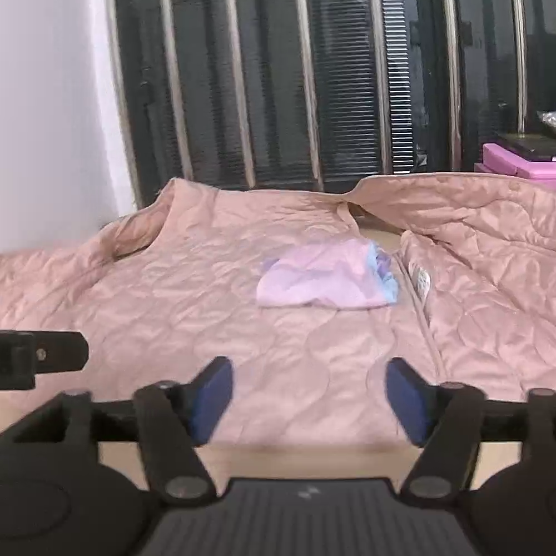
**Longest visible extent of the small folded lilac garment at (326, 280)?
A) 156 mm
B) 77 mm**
A

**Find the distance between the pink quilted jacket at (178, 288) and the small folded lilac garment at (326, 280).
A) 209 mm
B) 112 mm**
A

